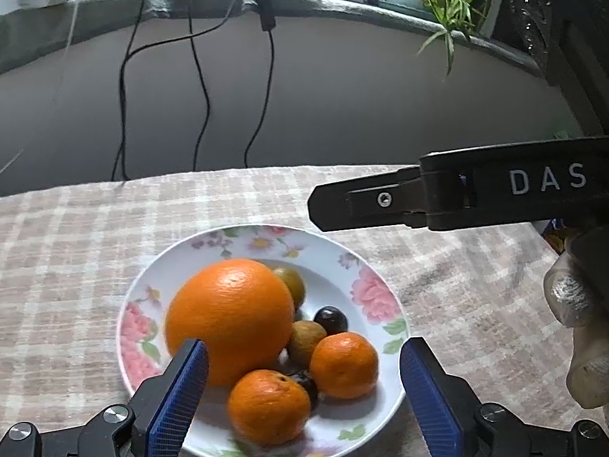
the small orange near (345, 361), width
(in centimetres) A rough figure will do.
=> 4 centimetres.
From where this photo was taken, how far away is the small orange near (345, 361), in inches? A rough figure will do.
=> 7 inches.
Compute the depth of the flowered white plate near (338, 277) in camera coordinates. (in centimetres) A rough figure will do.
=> 26 centimetres.
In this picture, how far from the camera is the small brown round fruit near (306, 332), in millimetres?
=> 206 millimetres.
